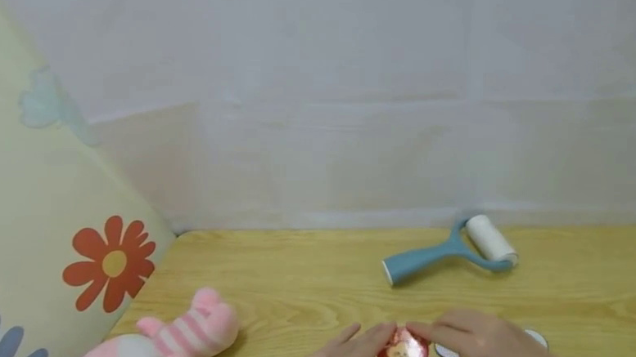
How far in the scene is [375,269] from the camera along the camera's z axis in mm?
626

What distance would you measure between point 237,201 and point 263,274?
0.144 m

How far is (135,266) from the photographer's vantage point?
2.247 feet

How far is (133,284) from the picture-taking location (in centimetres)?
68.2

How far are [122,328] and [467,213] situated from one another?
54.5 centimetres

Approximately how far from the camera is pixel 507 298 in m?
0.540

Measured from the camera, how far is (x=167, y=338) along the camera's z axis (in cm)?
53.9

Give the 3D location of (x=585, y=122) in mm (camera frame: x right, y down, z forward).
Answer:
(393, -94, 520)

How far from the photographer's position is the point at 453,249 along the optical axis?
58.0 centimetres

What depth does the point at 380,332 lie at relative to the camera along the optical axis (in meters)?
0.379

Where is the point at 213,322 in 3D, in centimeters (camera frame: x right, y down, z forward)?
(-12.3, 19.6, 53.5)

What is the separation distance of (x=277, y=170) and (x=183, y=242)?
22.7 centimetres

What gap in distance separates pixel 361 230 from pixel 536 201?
0.306 m

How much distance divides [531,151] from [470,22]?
0.760ft

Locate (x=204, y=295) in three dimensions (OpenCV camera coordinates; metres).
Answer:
(-0.143, 0.169, 0.574)

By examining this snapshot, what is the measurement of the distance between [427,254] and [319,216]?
0.696 ft

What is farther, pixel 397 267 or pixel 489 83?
pixel 397 267

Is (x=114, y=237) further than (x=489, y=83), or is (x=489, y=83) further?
(x=114, y=237)

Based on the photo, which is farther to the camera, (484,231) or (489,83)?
(484,231)

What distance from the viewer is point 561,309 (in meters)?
0.501

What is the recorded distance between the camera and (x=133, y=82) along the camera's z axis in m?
0.598
